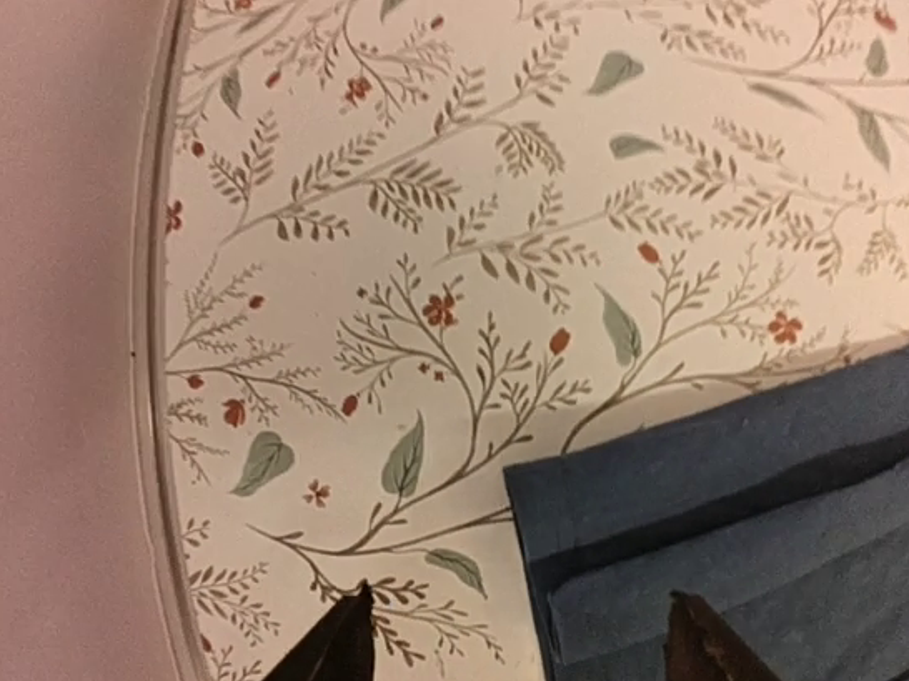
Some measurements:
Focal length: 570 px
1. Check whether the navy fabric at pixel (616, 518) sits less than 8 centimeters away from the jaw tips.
No.
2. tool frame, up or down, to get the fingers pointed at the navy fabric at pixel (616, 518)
Down.
